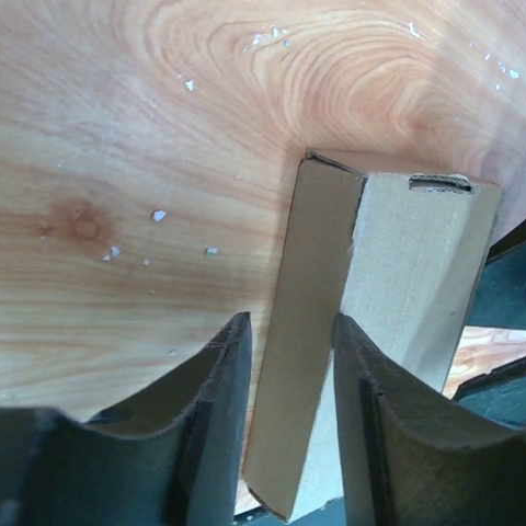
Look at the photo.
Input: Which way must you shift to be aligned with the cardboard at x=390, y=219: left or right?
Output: I'd say right.
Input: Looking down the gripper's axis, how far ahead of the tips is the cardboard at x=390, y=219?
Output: Something like 0.8 in.
